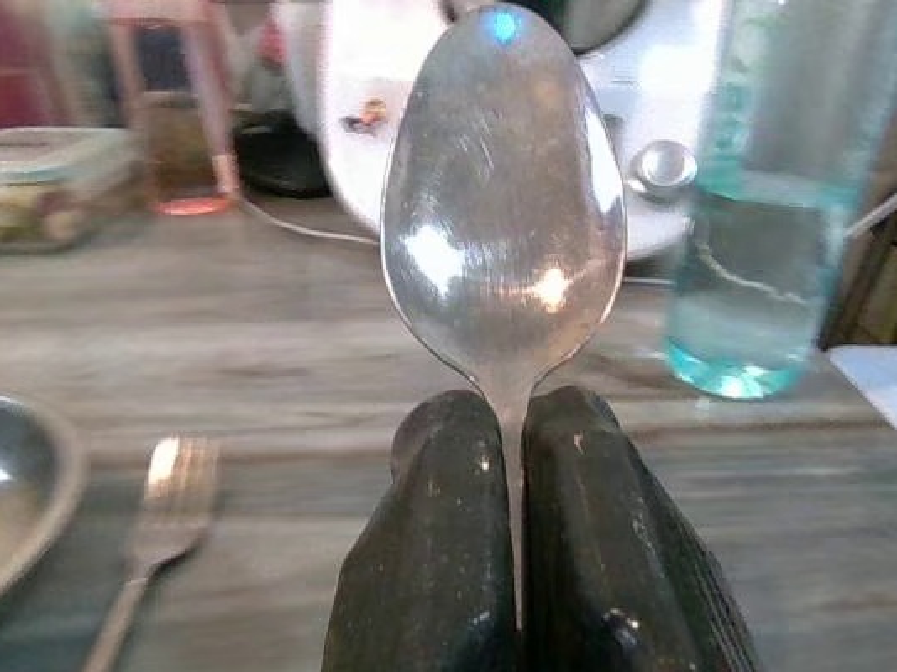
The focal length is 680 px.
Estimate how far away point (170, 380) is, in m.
0.31
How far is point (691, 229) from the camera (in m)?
0.29
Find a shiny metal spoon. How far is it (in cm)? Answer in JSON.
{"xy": [503, 210], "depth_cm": 11.4}
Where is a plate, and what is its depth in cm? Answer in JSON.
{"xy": [5, 457], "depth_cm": 22.9}
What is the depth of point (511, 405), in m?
0.12
